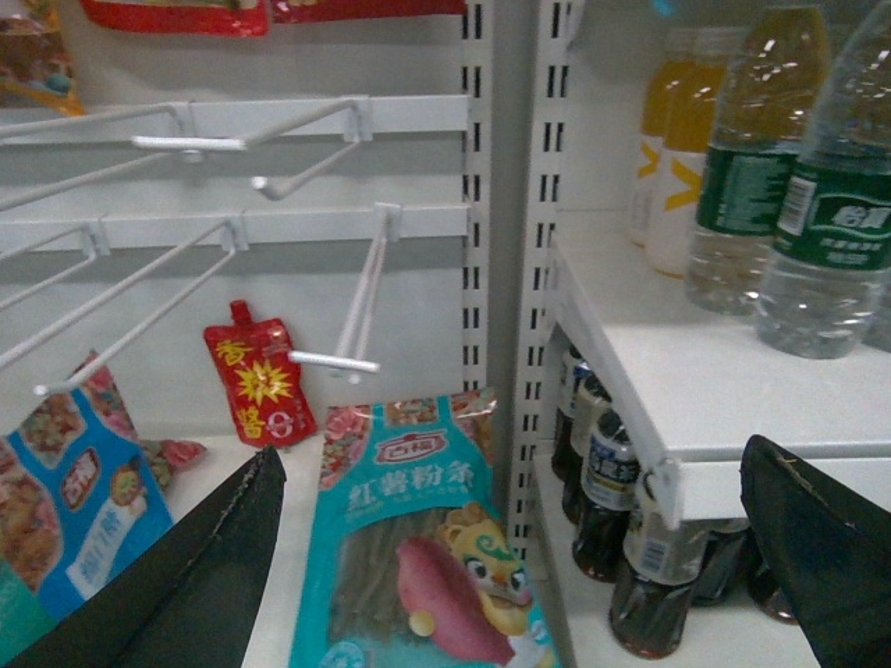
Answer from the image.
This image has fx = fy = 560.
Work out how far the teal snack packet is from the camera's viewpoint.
45.5 centimeters
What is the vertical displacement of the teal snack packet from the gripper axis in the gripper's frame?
down 30.7 centimeters
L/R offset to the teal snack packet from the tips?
left 5.1 centimeters
